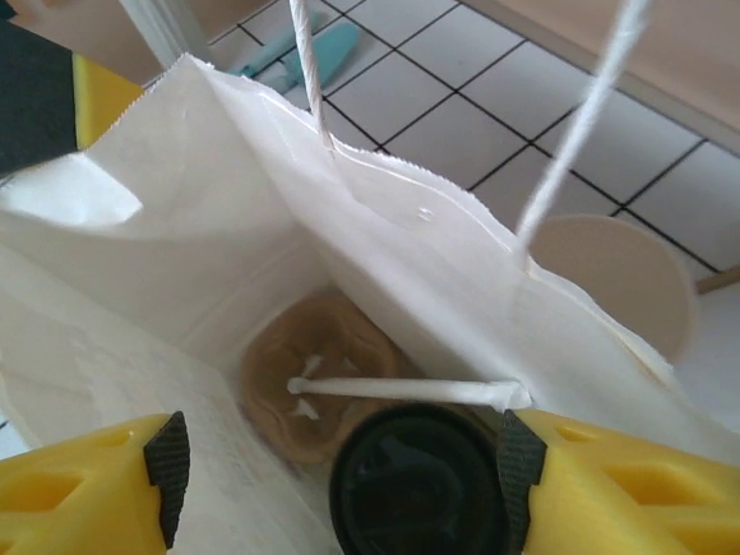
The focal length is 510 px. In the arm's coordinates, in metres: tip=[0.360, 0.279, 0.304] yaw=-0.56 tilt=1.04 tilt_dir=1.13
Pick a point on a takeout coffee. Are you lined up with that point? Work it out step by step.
Takeout coffee: pixel (421, 489)
Where the gripper would land if lowered vertically: (412, 517)
Offset right in the picture ≈ 0.006 m
Offset up in the picture ≈ 0.012 m
Picture right, in the arm's axes = (cos(yaw), sin(yaw)) = (cos(-0.56), sin(-0.56)) = (0.847, -0.531)
Picture up, in the arm's axes = (-sin(yaw), cos(yaw)) = (0.531, 0.847)
Move = offset right × picture right + offset up × picture up = 0.006 × (0.847, -0.531) + 0.012 × (0.531, 0.847) = (0.011, 0.007) m
Target = tip + move = (0.360, 0.279) + (0.011, 0.007) = (0.371, 0.286) m
Distance to move = √(0.011² + 0.007²) = 0.013 m
Lined up (within 0.02 m)? 0.013 < 0.02, so yes
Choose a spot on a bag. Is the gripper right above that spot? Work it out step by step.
Bag: pixel (243, 198)
Where the gripper would land if lowered vertically: (412, 517)
Offset right in the picture ≈ -0.067 m
Offset up in the picture ≈ 0.140 m
Picture right, in the arm's axes = (cos(yaw), sin(yaw)) = (cos(-0.56), sin(-0.56)) = (0.847, -0.531)
Picture up, in the arm's axes = (-sin(yaw), cos(yaw)) = (0.531, 0.847)
Move = offset right × picture right + offset up × picture up = -0.067 × (0.847, -0.531) + 0.140 × (0.531, 0.847) = (0.018, 0.154) m
Target = tip + move = (0.360, 0.279) + (0.018, 0.154) = (0.378, 0.433) m
Distance to move = √(0.018² + 0.154²) = 0.155 m
Lined up (within 0.02 m)? 0.155 ≥ 0.02, so no
